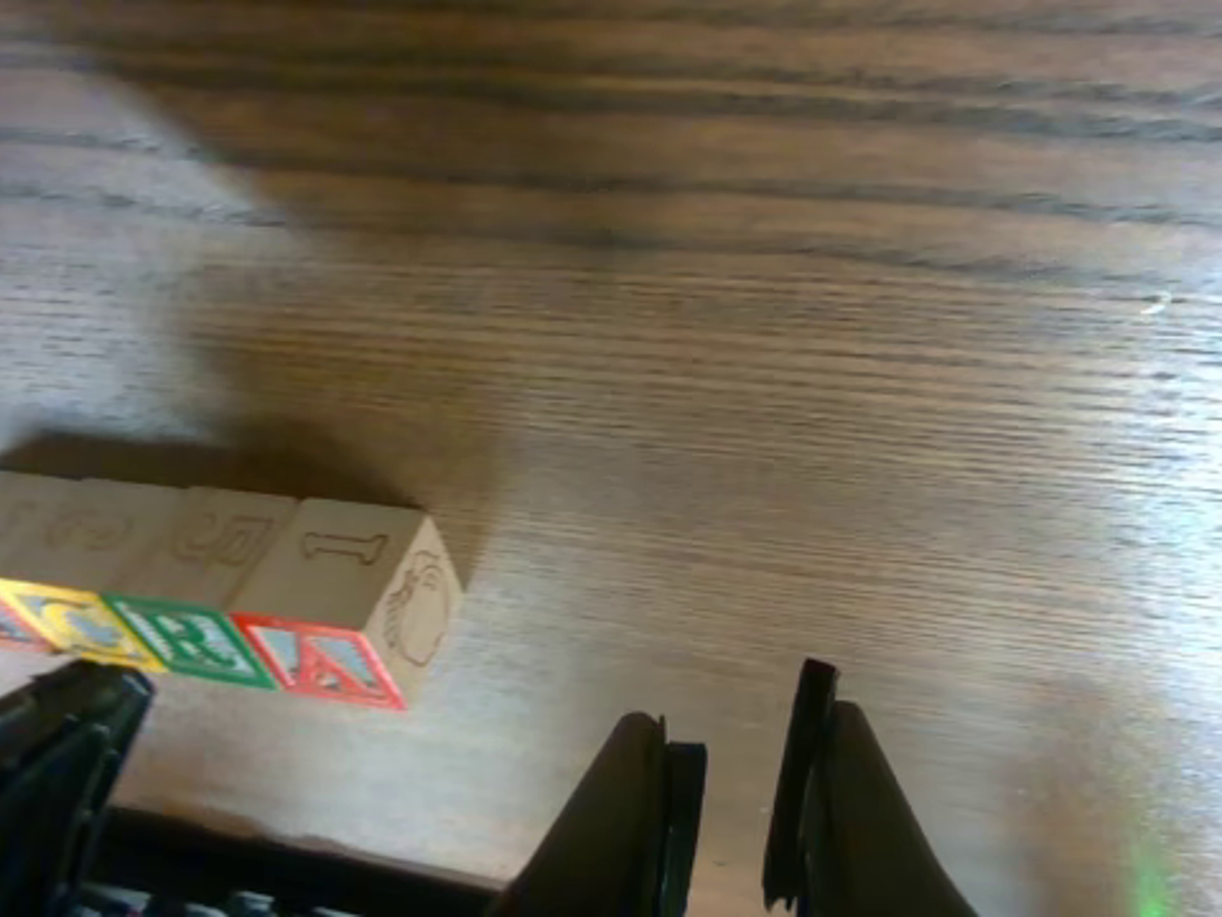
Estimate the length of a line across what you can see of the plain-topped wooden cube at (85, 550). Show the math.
Actual size ≈ 3.9 cm
Edges: (72, 651), (96, 479)
Size in pixels = √((96 − 72)² + (651 − 479)²) = 174 px
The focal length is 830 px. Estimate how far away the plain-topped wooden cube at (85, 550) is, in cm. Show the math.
Depth = focal length × actual size ÷ size in pixels = 830 × 3.9 ÷ 174 = 18.6 cm
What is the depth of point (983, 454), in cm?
13.2
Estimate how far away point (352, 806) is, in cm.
31.7
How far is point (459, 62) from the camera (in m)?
0.106
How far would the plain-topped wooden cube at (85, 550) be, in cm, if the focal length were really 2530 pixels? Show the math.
Depth = focal length × actual size ÷ size in pixels = 2530 × 3.9 ÷ 174 = 56.7 cm
